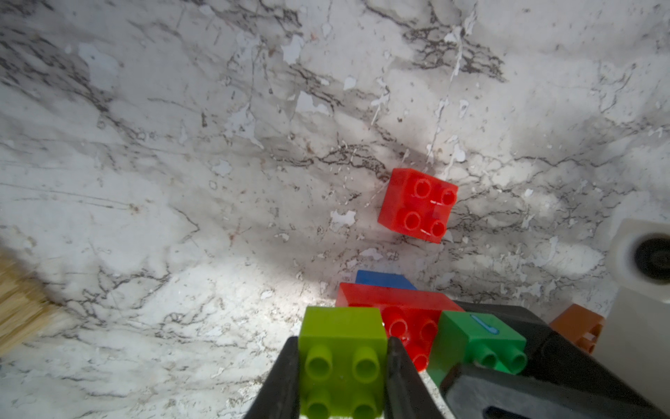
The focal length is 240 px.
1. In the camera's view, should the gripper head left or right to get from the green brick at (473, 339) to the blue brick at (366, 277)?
Left.
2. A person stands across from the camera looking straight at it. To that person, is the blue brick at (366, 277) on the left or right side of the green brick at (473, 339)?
Right.
